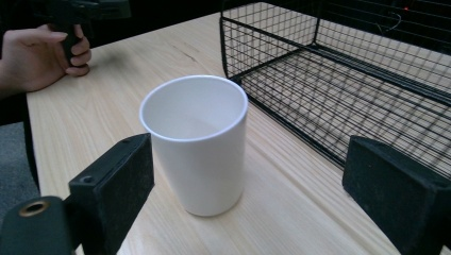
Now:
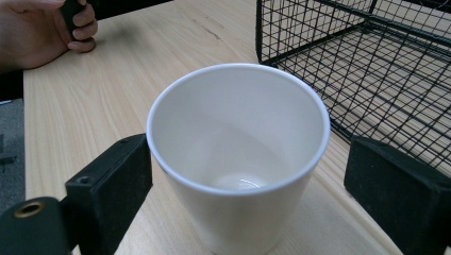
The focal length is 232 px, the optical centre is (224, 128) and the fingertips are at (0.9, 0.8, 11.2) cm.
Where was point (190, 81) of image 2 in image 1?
[166, 88]
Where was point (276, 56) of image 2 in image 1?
[239, 73]
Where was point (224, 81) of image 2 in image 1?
[190, 87]
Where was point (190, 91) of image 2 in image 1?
[167, 96]
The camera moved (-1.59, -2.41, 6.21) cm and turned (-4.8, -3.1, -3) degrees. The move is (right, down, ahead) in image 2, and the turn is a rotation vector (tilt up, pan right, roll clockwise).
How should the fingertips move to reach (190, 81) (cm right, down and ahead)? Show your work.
Same point in image 1: (166, 88)
Lens distortion: small
Without the rotation = (166, 88) rotated by (4.8, 3.1, 3) degrees = (181, 66)
Shift in y = 66 − 81 = -15 px
Pixels from centre = 66 − 128 = -62 px
Depth = (focal length × move down − pixels from centre × move ahead) / shift = (232 × (-2.41) − (-62) × 6.21) / (-15) = (-559.12 − (-385.02)) / (-15) = -174.1 / (-15) = 11.6 cm
Right of the camera = (x − centre x) × depth / focal length = (190 − 224) × 11.6 / 232 = -1.7 cm
Down from the camera = (y − centre y) × depth / focal length = (81 − 128) × 11.6 / 232 = -2.3 cm
Offset = (right, down, depth) − fingertips = (-1.7, -2.3, 11.6) − (0.9, 0.8, 11.2) = (-2.6, -3.1, 0.4) cm
Is that point where the fingertips would close? no
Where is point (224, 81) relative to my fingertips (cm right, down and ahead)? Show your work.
Same point in image 1: (190, 87)
Lens distortion: small
Without the rotation = (190, 87) rotated by (4.8, 3.1, 3) degrees = (205, 66)
Shift in x = 205 − 224 = -19 px
Pixels from centre = 205 − 224 = -19 px
Depth = (focal length × move right − pixels from centre × move ahead) / shift = (232 × (-1.59) − (-19) × 6.21) / (-19) = (-368.88 − (-117.99)) / (-19) = -250.89 / (-19) = 13.2 cm
Right of the camera = (x − centre x) × depth / focal length = (224 − 224) × 13.2 / 232 = 0.0 cm
Down from the camera = (y − centre y) × depth / focal length = (81 − 128) × 13.2 / 232 = -2.7 cm
Offset = (right, down, depth) − fingertips = (0.0, -2.7, 13.2) − (0.9, 0.8, 11.2) = (-0.9, -3.5, 2.0) cm
Is that point where the fingertips would close? no
